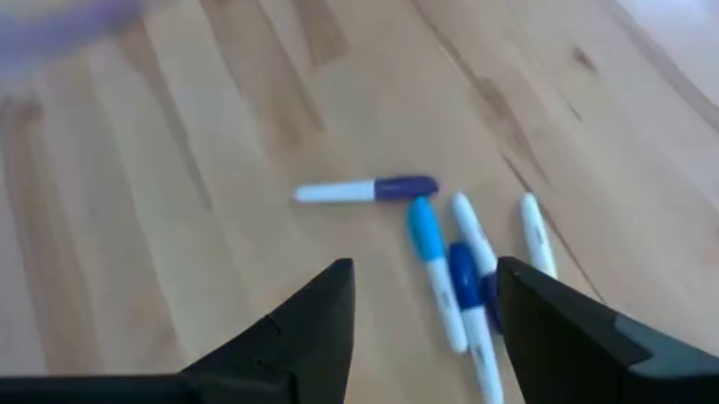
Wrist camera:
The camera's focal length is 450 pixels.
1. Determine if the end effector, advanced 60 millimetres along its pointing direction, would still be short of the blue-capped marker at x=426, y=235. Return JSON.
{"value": true}
